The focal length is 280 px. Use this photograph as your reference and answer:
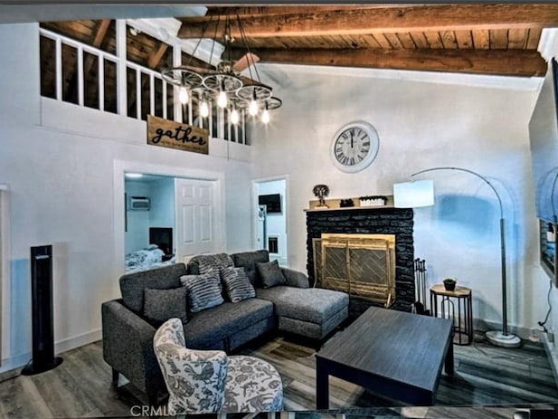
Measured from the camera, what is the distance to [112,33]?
316 centimetres

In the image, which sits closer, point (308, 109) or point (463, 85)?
point (463, 85)

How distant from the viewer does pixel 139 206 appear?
557 cm

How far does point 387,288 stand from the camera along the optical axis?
3.56m

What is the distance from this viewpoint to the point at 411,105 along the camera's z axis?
3.52m

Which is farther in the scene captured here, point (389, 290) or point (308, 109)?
point (308, 109)

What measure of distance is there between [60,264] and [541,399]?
13.7 ft

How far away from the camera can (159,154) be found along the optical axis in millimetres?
3779

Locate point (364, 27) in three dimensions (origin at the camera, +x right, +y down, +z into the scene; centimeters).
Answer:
(79, -170, 258)

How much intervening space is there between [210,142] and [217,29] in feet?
5.56

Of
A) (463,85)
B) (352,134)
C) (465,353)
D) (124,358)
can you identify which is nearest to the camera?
(124,358)

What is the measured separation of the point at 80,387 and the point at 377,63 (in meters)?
4.40

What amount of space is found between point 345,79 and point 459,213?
2.39m

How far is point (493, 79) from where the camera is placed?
117 inches

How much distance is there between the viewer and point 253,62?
9.69 ft

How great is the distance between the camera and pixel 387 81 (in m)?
3.68

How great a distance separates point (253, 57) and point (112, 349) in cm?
292

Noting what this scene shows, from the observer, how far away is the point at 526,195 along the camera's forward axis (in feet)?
9.34

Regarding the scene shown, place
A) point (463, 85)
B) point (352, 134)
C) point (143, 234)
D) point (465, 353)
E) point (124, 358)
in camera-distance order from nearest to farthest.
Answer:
point (124, 358), point (465, 353), point (463, 85), point (352, 134), point (143, 234)

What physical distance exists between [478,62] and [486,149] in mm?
909

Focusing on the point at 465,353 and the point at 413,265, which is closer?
the point at 465,353

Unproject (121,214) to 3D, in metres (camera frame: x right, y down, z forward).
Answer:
(-1.90, 0.06, 3.31)

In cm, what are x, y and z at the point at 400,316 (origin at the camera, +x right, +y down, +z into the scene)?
(103, 91, 235)
